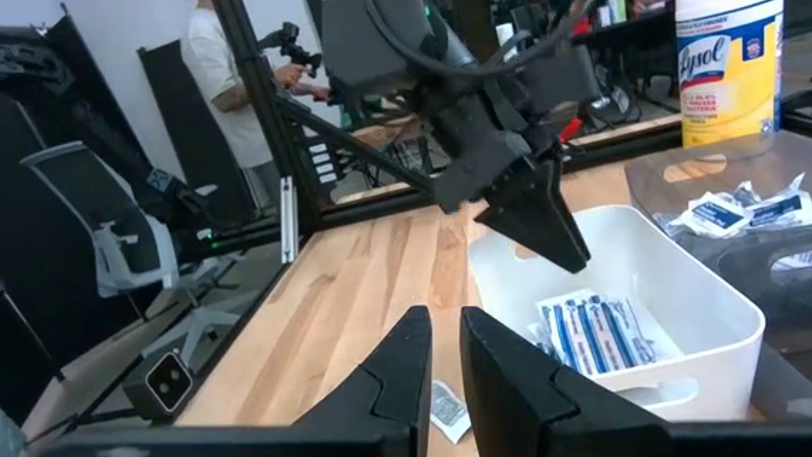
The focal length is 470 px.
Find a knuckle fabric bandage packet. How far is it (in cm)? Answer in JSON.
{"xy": [600, 346], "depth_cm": 31.9}
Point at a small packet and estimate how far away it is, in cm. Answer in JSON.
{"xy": [448, 409], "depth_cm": 33.9}
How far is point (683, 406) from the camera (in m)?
0.23
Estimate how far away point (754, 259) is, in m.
0.29
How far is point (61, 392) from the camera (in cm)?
244.5
